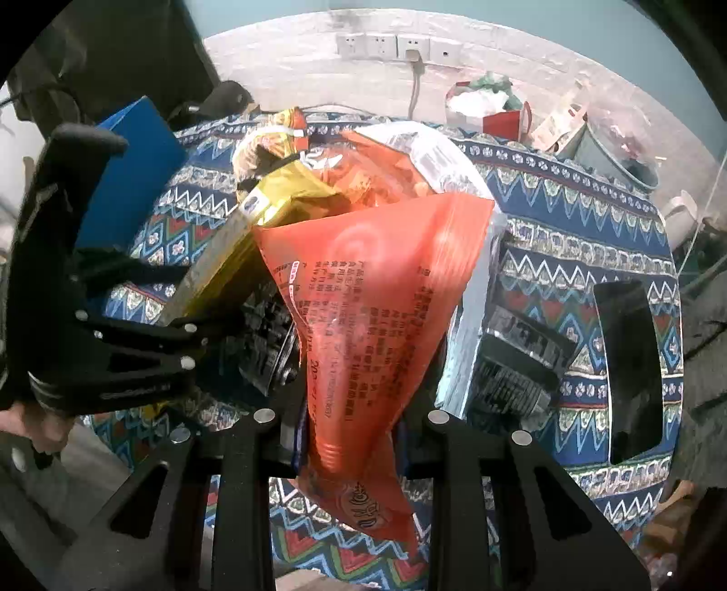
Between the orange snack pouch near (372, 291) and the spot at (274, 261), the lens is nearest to the orange snack pouch near (372, 291).
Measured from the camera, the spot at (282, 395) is 8.6 centimetres away.
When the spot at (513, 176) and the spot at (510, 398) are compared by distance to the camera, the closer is the spot at (510, 398).
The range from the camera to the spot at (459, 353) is 13.5 centimetres.
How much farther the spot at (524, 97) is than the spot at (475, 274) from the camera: 30.4 centimetres.
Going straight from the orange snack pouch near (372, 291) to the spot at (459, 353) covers 8.4 centimetres.
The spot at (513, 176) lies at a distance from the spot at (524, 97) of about 49.5 centimetres.
